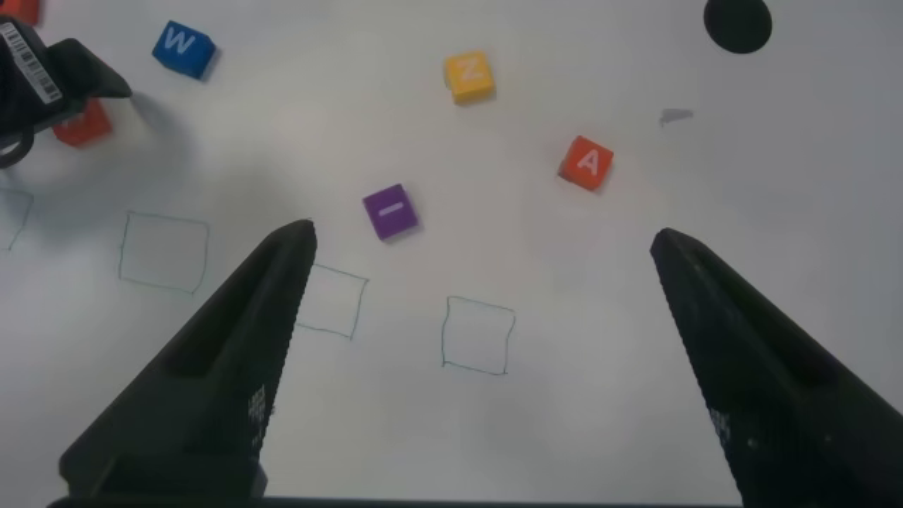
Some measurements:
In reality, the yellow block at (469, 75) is 3.6 centimetres wide.
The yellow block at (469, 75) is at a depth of 33.7 centimetres.
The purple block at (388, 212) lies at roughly 32.0 centimetres from the camera.
